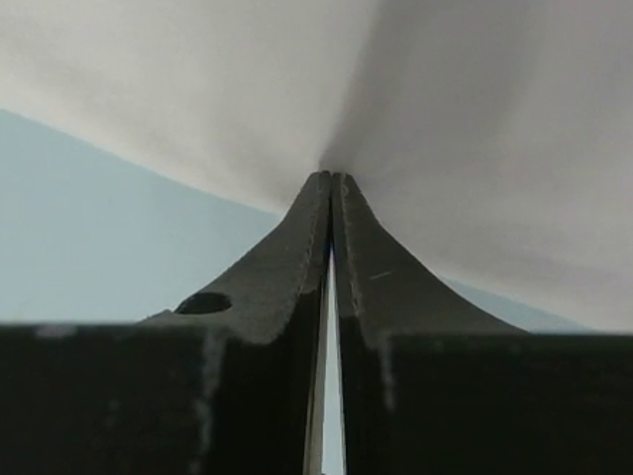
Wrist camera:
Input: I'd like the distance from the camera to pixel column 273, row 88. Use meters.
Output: approx. 0.149 m
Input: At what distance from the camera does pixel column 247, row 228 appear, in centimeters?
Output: approx. 17.8 cm
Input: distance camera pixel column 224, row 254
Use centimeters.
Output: approx. 18.5 cm
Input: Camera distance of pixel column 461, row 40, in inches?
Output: approx. 5.0 in
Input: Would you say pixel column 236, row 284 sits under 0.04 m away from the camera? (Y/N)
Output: N
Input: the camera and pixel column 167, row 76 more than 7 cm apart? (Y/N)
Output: Y
